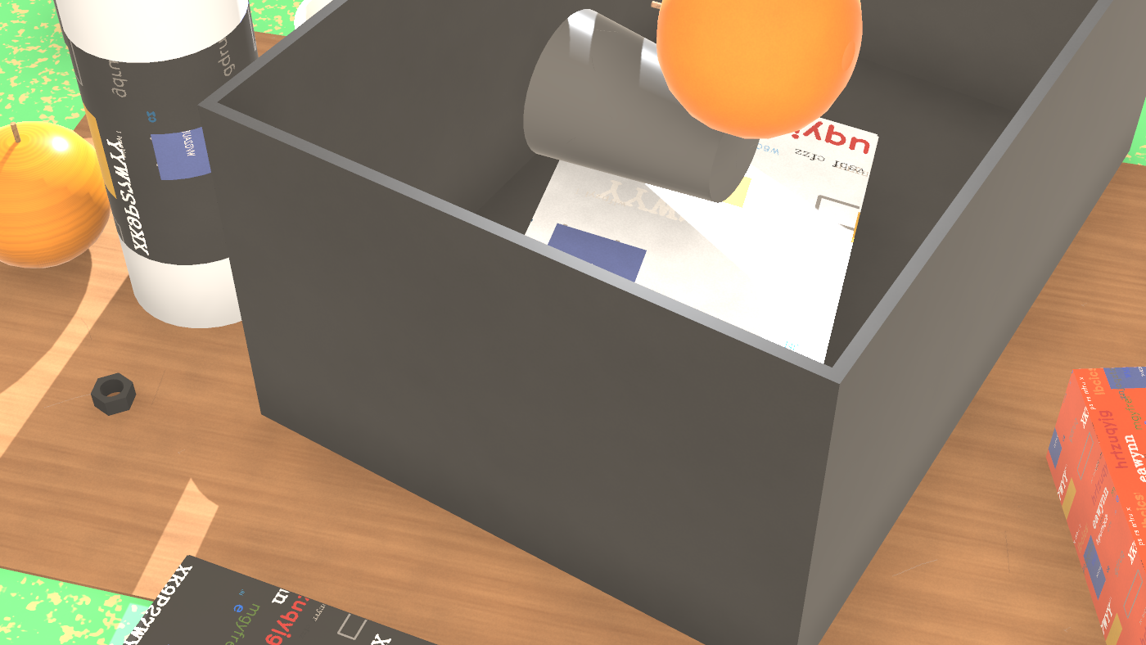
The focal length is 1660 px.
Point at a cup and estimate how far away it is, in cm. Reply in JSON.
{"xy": [624, 114], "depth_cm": 69.9}
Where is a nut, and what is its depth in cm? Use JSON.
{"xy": [110, 387], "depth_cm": 73.3}
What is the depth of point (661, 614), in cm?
64.5
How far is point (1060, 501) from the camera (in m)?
0.69
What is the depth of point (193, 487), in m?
0.70
